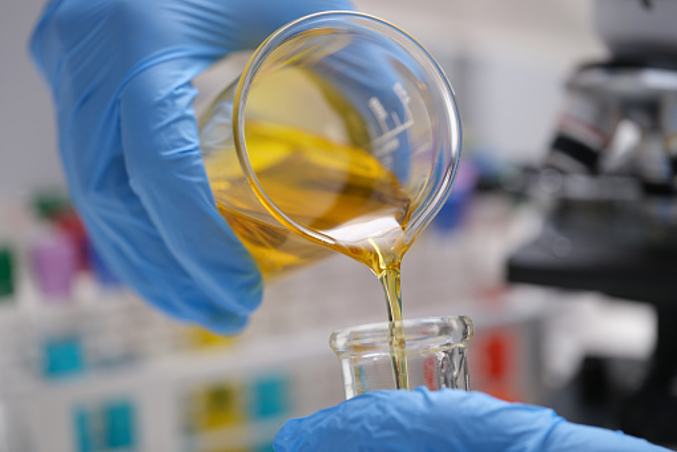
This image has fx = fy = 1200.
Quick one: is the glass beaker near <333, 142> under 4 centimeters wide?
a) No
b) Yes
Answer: a)
